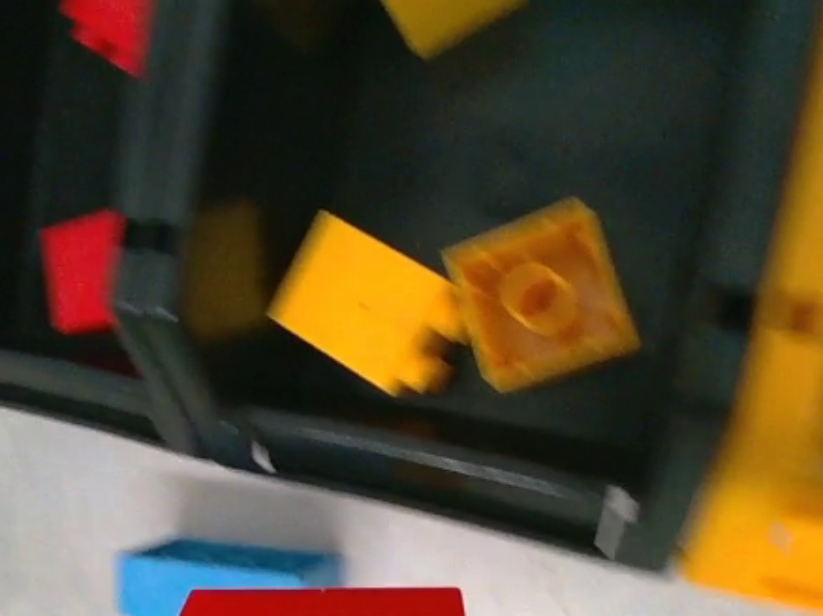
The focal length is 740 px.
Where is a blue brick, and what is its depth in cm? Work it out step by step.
Location: (160, 575)
Edges: (118, 595), (301, 551)
Apparent size = √((301 − 118)² + (595 − 551)²) = 188 px
Actual size ≈ 5.8 cm
Distance from the camera = focal length × actual size ÷ apparent size = 740 × 5.8 ÷ 188 = 22.8 cm
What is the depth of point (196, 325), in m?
0.169
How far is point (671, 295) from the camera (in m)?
0.191
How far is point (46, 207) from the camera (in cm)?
27.0
